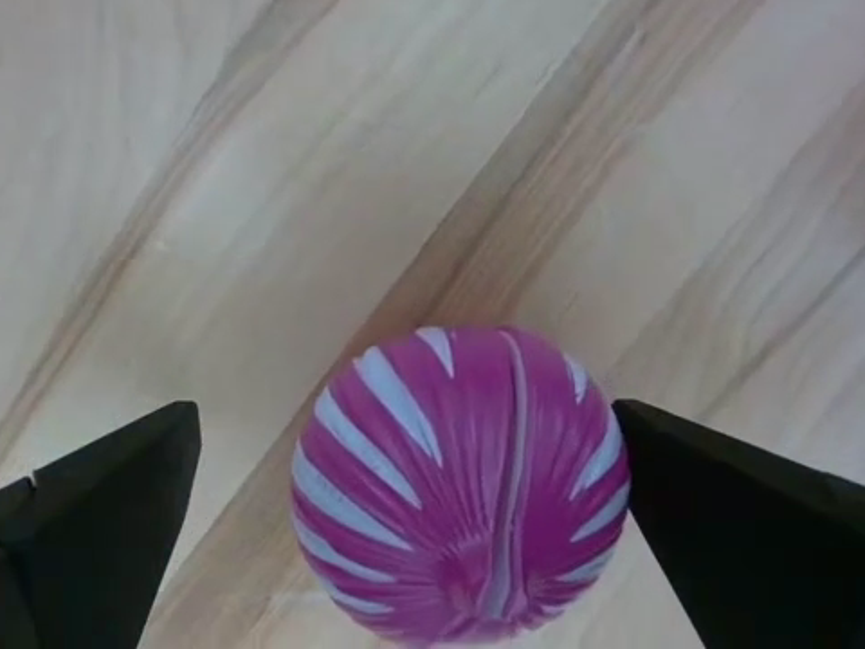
**gap between jaw tips and the purple striped ball at (456, 478) (centimetres)? Leave out the unit.**
2.6

